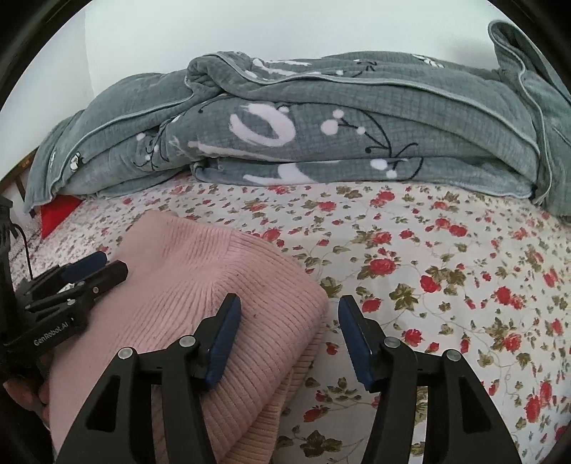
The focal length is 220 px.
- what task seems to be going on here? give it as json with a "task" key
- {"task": "handling or folding a pink garment on a bed"}
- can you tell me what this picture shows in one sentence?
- black grippers are around a pink piece of fabric on a floral bedsheet, with a grey patterned blanket bunched up at the back.
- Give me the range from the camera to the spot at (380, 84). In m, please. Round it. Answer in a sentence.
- It's about 0.21 meters away.
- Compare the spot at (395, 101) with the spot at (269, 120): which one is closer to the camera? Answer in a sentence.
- The spot at (395, 101) is closest.
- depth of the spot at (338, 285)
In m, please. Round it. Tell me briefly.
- Around 0.17 meters.
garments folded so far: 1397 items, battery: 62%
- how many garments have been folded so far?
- 1397 items have been folded so far.
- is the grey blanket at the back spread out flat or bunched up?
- bunched up in folds
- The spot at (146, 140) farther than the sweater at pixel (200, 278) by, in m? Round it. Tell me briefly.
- Close to 0.19 meters.
